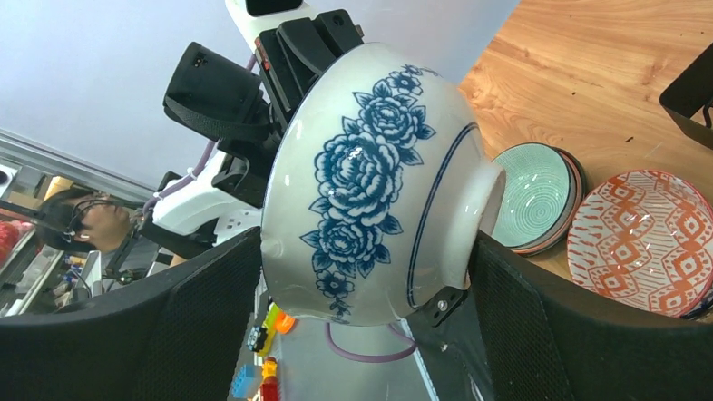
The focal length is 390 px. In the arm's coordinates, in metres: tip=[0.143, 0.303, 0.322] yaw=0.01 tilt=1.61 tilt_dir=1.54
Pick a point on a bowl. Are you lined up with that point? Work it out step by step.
Bowl: at (385, 186)
Where the gripper would land if lowered vertically: (687, 391)
Offset right in the image ≈ 0.036 m, ignoring height (the point only appears left of the landing spot because of the viewpoint)
Offset up in the image ≈ -0.011 m, ignoring height (the point only appears above the landing spot because of the viewpoint)
Image right, in the arm's axes = (cos(yaw), sin(yaw)) = (cos(0.01), sin(0.01)) = (1.000, 0.010)
Image up, in the arm's axes = (-sin(yaw), cos(yaw)) = (-0.010, 1.000)
Move = offset right × image right + offset up × image up = 0.036 × (1.000, 0.010) + (-0.011) × (-0.010, 1.000) = (0.036, -0.011) m
Goal = tip + move = (0.143, 0.303) + (0.036, -0.011) = (0.179, 0.292) m
Distance to move = √(0.036² + (-0.011)²) = 0.038 m
Lined up (within 0.02 m)? 0.038 ≥ 0.02, so no
